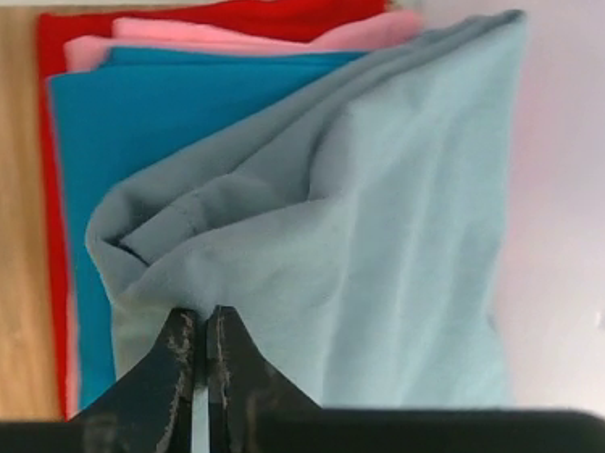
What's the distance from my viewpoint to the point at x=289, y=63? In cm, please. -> 20.9 cm or so.
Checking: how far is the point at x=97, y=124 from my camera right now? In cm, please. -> Around 17.2 cm.
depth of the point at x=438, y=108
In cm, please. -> The camera is 22.9 cm from the point at x=438, y=108.
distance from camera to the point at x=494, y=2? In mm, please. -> Roughly 347 mm from the viewpoint.
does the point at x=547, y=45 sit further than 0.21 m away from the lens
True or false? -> True.
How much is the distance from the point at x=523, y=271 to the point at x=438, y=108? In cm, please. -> 16.8 cm or so.
